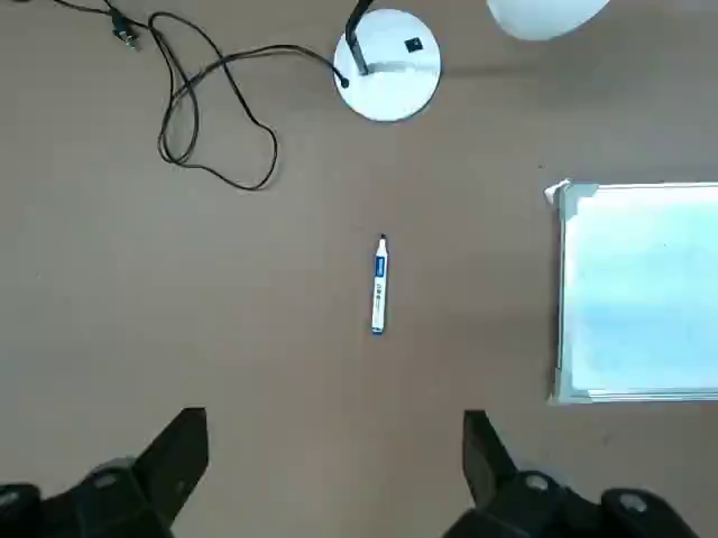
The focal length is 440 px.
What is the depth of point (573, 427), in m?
0.607
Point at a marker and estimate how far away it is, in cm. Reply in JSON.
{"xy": [383, 257], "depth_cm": 59.7}
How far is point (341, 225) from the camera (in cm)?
59.7
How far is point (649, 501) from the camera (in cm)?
8.8
